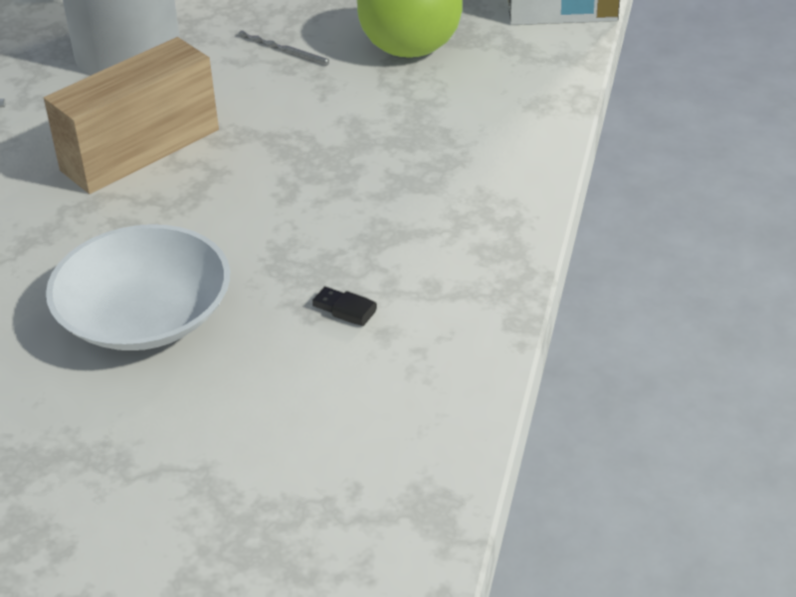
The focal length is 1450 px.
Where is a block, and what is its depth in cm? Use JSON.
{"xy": [132, 113], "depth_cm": 77.9}
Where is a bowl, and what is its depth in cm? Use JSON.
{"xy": [138, 287], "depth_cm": 72.1}
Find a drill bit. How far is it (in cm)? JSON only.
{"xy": [287, 49], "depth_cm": 88.5}
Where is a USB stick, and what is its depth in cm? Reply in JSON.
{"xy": [345, 305], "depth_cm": 70.0}
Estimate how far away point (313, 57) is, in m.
0.88
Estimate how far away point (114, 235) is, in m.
0.72
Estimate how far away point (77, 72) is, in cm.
87.9
